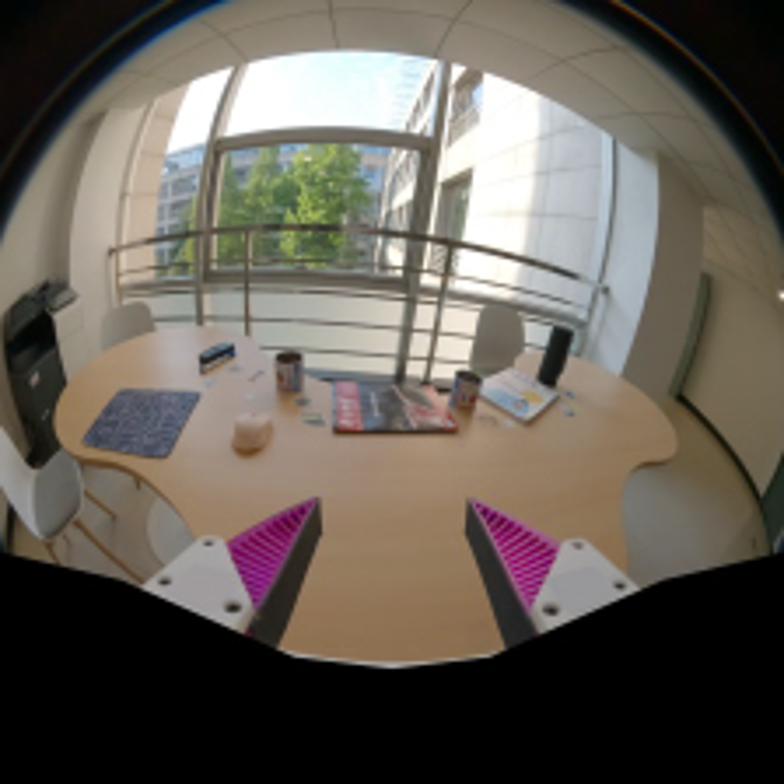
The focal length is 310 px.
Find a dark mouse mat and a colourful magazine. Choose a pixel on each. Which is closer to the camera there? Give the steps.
Dark mouse mat: at (141, 421), depth ≈ 52.0 cm
Colourful magazine: at (393, 407), depth ≈ 72.5 cm
Compare the depths: 52.0 < 72.5
Closer to the camera: dark mouse mat
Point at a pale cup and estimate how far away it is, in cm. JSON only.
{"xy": [253, 432], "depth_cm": 53.7}
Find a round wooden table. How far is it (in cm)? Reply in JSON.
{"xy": [386, 491], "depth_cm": 50.2}
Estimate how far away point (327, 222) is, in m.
1.74
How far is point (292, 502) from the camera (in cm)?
45.2
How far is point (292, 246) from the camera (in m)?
1.77
